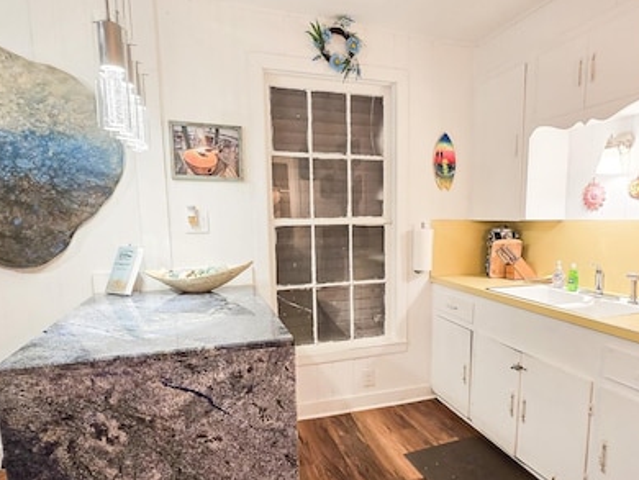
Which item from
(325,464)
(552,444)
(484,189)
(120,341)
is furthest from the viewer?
(484,189)

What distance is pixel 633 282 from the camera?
1992 millimetres

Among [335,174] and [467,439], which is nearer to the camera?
[467,439]

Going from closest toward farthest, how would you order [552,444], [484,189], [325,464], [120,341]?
[120,341] → [552,444] → [325,464] → [484,189]

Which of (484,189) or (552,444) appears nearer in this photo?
(552,444)

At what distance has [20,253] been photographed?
7.86 ft

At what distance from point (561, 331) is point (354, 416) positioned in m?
1.51

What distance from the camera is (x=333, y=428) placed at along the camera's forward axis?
2660 mm

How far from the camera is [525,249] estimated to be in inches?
116

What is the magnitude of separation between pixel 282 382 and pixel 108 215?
154cm

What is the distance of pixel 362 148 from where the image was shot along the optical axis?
2.96 m

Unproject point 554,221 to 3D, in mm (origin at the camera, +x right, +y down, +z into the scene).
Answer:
(1498, -108, 2670)

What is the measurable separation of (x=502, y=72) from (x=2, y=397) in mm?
2860

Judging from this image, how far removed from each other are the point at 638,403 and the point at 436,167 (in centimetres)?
191

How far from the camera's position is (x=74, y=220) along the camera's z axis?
2.44 metres

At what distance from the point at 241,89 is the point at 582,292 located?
223 centimetres

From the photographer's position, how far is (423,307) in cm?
301

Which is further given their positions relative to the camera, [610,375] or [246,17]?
[246,17]

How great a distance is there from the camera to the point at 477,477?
2047 mm

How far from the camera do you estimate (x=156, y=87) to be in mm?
2527

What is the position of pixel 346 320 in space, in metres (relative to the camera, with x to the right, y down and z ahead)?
(0.20, 0.56, 2.97)

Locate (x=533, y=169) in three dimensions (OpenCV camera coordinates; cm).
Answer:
(128, -41, 255)

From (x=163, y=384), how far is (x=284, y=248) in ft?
5.09
